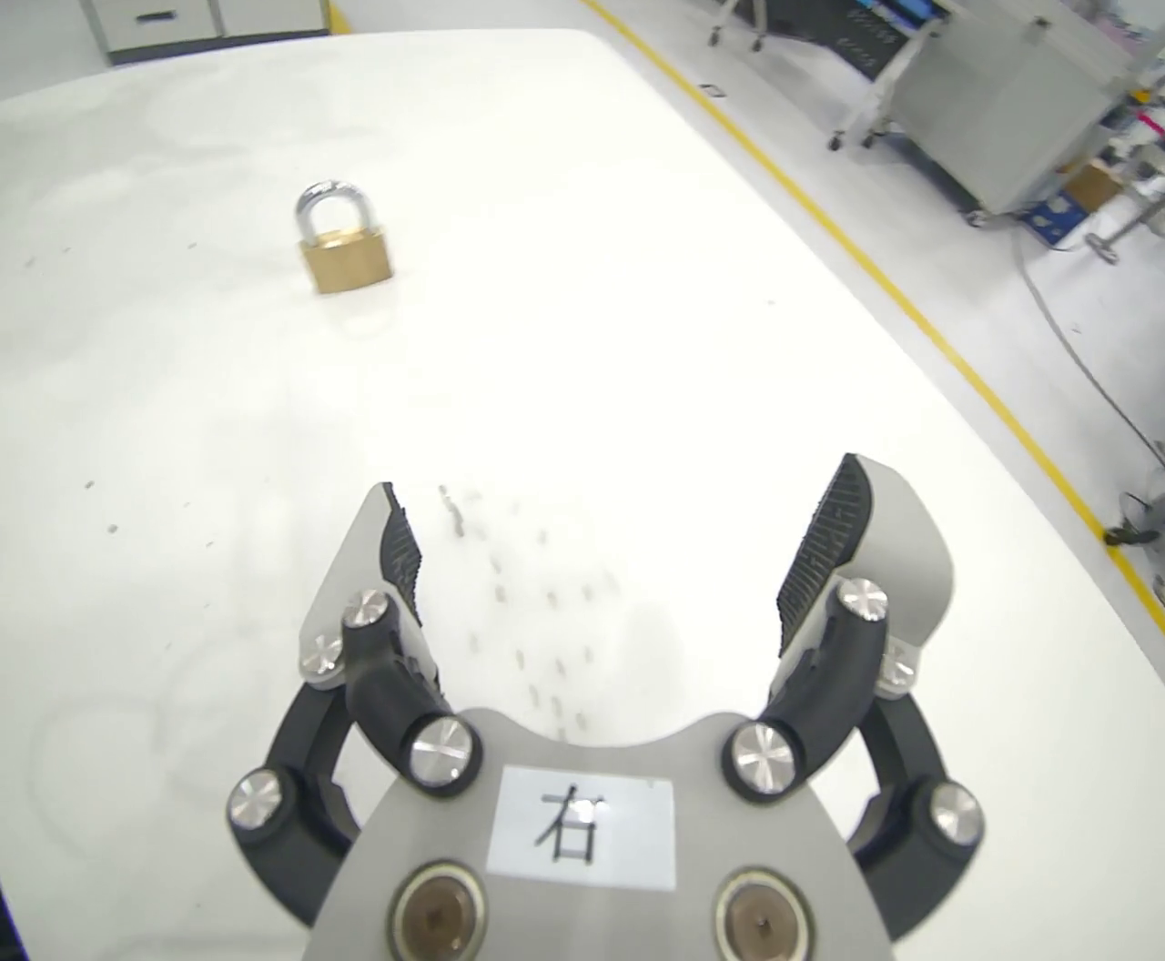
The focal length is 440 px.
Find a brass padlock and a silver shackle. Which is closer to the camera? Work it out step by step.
Brass padlock: at (349, 258), depth ≈ 24.0 cm
Silver shackle: at (329, 188), depth ≈ 21.8 cm
Compare the depths: 21.8 < 24.0
Closer to the camera: silver shackle
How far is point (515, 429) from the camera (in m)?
0.24
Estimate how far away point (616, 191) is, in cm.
35.0
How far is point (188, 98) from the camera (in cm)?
30.2
